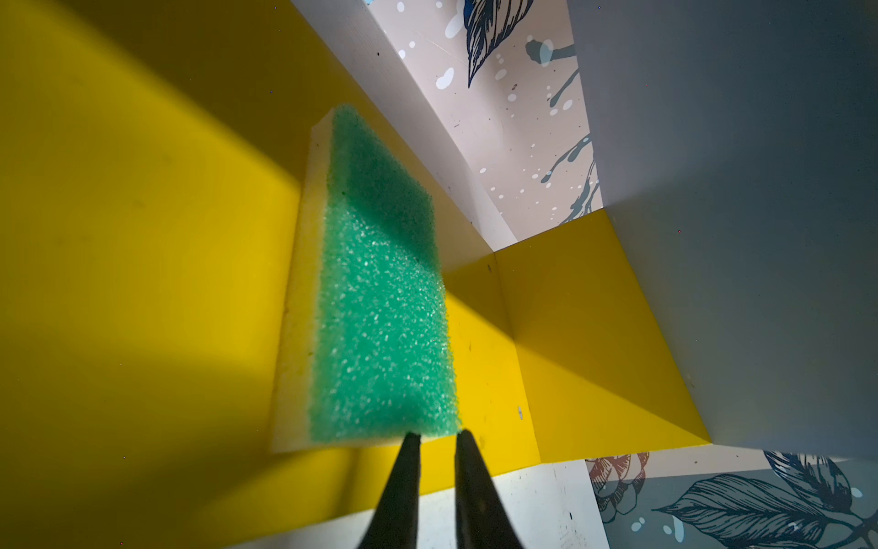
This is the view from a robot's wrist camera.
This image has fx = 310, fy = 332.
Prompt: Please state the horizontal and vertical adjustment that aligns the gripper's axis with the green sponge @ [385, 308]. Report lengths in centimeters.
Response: It's 1.6 centimetres to the left and 3.0 centimetres up.

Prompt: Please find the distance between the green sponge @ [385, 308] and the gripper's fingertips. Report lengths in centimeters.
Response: Estimated at 4.3 centimetres.

